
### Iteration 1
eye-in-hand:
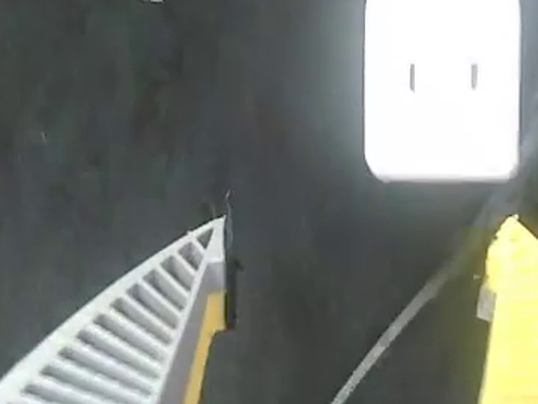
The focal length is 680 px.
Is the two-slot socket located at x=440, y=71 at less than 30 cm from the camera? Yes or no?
Yes.
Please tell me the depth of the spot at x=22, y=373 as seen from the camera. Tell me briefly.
9.1 cm from the camera.
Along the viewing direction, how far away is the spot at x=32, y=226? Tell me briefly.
About 16.4 cm from the camera.

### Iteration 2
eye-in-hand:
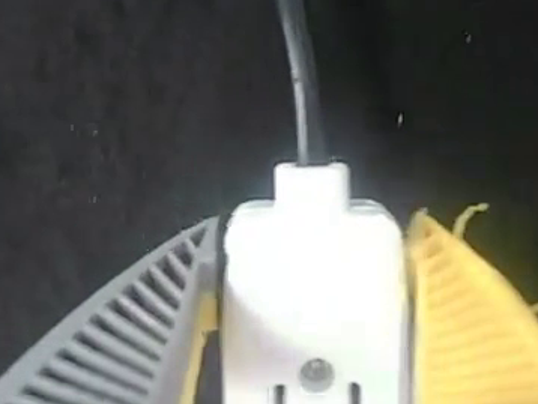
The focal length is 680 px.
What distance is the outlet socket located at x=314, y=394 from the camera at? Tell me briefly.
Estimated at 11.6 cm.
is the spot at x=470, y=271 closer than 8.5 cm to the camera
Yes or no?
No.

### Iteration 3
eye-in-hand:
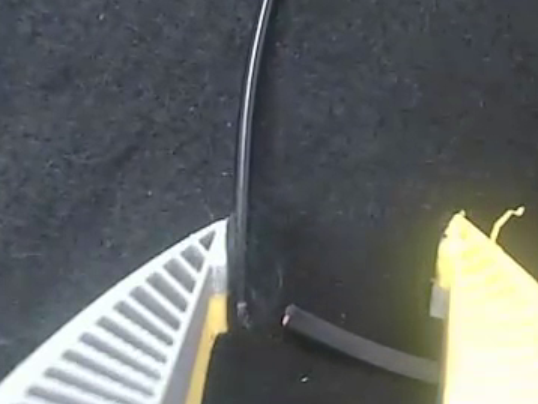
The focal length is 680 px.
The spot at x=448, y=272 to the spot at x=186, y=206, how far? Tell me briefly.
Just about 5.7 cm.
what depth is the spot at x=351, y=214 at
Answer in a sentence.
I'd say 15.1 cm.
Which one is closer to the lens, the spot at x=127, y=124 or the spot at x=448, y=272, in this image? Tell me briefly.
Going with the spot at x=448, y=272.
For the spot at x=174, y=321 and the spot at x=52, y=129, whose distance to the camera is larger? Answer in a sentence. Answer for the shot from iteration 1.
The spot at x=52, y=129 is further.

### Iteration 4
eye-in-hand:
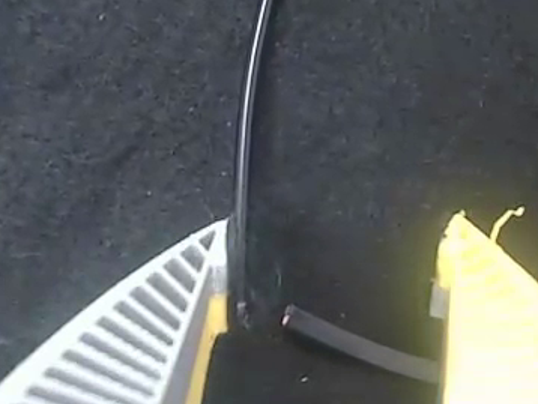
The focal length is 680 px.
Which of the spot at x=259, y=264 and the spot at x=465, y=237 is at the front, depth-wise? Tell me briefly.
Looks like the spot at x=465, y=237.
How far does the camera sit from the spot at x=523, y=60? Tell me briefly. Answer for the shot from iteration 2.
13.4 cm from the camera.

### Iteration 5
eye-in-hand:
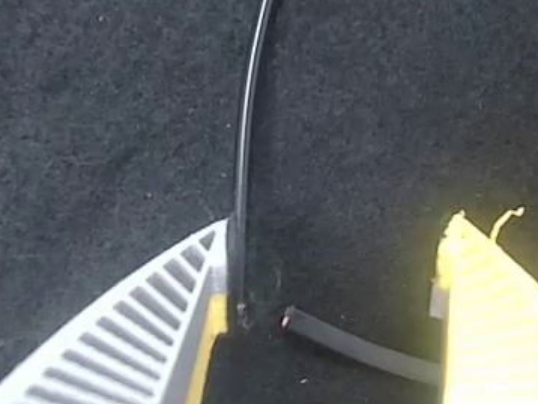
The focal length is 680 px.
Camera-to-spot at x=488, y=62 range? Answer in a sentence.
Its depth is about 15.7 cm.
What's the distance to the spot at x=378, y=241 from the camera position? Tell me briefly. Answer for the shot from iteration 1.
14.7 cm or so.
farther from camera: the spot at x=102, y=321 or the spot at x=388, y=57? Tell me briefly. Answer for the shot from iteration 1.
The spot at x=388, y=57, by depth.

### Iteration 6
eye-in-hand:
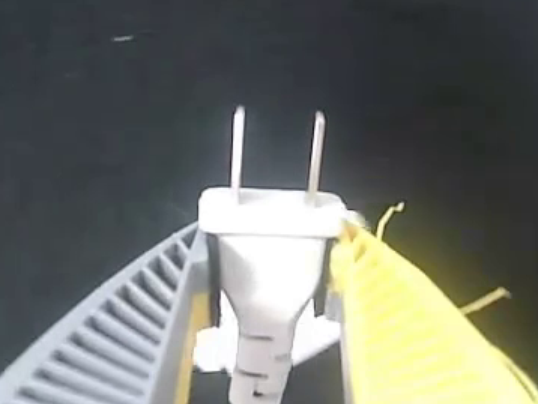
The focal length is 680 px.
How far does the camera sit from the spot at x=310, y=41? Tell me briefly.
Depth: 22.5 cm.
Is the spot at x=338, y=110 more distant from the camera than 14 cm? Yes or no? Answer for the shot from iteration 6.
Yes.
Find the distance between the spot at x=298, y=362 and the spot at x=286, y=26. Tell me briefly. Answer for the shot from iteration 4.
Straight line: 7.3 cm.
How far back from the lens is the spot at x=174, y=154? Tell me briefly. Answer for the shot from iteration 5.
Looks like 14.4 cm.
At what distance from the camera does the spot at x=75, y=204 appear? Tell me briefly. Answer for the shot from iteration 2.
14.6 cm from the camera.
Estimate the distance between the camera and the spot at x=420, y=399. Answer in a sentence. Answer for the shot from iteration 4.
The camera is 15.3 cm from the spot at x=420, y=399.
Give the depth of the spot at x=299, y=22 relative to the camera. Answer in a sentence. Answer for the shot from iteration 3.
Its depth is about 15.0 cm.
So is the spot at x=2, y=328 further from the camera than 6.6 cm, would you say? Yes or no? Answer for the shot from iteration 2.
Yes.
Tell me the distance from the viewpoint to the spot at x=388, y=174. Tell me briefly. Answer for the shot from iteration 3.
15.3 cm, roughly.
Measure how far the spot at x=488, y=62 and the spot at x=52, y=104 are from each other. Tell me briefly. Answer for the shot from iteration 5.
Approximately 9.8 cm.
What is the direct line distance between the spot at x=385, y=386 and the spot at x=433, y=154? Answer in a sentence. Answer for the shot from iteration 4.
I get 5.2 cm.
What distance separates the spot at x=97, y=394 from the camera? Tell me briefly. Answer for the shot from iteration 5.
Roughly 9.4 cm.
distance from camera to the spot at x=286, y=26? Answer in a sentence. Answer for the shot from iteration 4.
The depth is 14.9 cm.
